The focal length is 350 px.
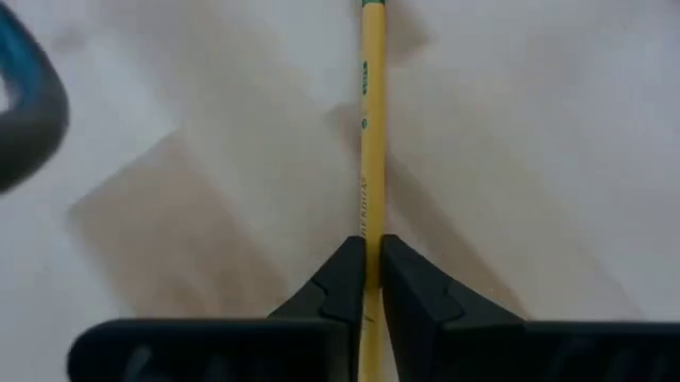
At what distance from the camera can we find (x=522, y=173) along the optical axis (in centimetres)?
9.2

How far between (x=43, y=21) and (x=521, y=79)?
0.437 ft

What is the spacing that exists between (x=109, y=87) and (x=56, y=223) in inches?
1.56

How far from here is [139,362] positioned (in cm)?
3.6

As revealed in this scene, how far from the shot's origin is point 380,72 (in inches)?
3.46

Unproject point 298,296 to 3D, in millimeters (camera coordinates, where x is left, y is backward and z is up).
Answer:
(9, -68, -20)

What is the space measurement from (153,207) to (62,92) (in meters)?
0.040

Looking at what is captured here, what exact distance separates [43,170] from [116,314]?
4.4 cm

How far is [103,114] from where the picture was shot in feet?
0.302

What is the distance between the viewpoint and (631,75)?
0.092 m

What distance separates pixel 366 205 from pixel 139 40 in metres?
0.075

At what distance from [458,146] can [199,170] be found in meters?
0.070

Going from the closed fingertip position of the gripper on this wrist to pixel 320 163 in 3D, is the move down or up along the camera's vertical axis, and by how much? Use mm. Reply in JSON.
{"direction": "up", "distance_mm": 27}

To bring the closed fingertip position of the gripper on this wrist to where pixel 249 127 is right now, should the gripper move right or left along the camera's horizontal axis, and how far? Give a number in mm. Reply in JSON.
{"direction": "left", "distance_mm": 35}

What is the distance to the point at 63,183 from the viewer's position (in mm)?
92

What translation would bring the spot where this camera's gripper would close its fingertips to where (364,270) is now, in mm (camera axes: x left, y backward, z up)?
(4, 22, 0)

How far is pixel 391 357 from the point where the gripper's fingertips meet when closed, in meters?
0.031

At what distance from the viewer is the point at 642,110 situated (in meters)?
0.092

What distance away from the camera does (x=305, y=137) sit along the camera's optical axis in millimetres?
90

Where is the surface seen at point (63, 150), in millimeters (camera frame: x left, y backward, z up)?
(76, -92, 12)

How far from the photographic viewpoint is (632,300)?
0.301 ft

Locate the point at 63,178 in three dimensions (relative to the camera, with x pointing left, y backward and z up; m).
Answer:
(0.076, -0.092, 0.004)
